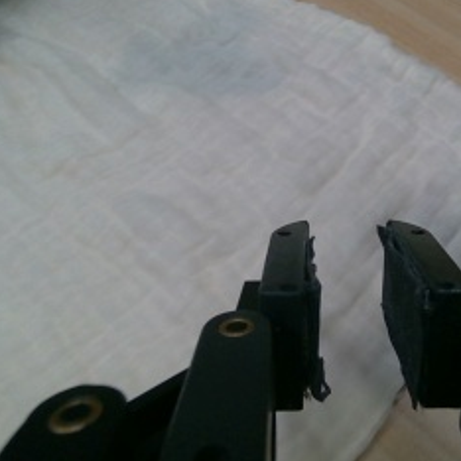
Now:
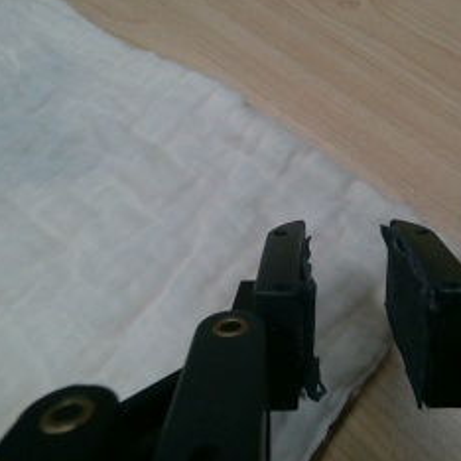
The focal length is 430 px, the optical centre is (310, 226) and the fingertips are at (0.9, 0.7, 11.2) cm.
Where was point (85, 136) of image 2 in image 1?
[268, 63]
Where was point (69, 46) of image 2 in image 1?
out of view
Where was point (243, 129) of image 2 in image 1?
[392, 61]
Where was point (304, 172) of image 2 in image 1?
[442, 94]
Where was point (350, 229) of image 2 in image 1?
out of view
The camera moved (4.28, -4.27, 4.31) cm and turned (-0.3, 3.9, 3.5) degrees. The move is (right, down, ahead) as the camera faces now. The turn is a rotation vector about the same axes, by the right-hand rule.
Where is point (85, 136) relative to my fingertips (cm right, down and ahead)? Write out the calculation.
In image 1: (268, 63)
Lens distortion: small
Without the rotation = (268, 63) rotated by (0.3, -3.9, -3.5) degrees = (228, 63)
Parallax in x = 228 - 85 = 143 px
Pixels from centre = 228 - 310 = -82 px
Depth = (focal length · move right - pixels from centre · move ahead) / parallax = (430 · 4.28 - (-82) · 4.31) / 143 = (1840.4 - (-353.42)) / 143 = 2193.82 / 143 = 15.3 cm
Right of the camera = (x - centre x) · depth / focal length = (85 - 310) · 15.3 / 430 = -8.0 cm
Down from the camera = (y - centre y) · depth / focal length = (136 - 226) · 15.3 / 430 = -3.2 cm
Offset = (right, down, depth) - fingertips = (-8.0, -3.2, 15.3) - (0.9, 0.7, 11.2) = (-8.9, -3.9, 4.1) cm
If I closed now, would that point be between the fingertips? no
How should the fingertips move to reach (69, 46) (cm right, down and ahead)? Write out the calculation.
In image 1: out of view, so can't triangulate
Depth ≈ 17.1 cm
Right of the camera = (x - centre x) · depth / focal length = (69 - 310) · 17.1 / 430 = -9.6 cm
Down from the camera = (y - centre y) · depth / focal length = (46 - 226) · 17.1 / 430 = -7.2 cm
Offset = (right, down, depth) - fingertips = (-9.6, -7.2, 17.1) - (0.9, 0.7, 11.2) = (-10.5, -7.9, 5.9) cm
If I closed now, would that point be between the fingertips? no
